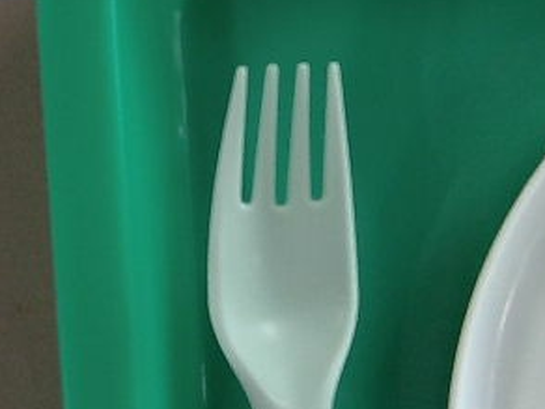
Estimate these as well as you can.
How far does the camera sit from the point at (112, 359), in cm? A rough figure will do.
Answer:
16 centimeters
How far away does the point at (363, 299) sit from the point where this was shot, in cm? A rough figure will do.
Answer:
19 centimeters
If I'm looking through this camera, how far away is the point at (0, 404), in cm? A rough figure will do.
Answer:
19 centimeters
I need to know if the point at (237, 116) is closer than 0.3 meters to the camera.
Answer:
yes
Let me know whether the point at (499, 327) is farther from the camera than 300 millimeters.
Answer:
no
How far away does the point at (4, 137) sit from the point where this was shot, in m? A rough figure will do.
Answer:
0.19 meters
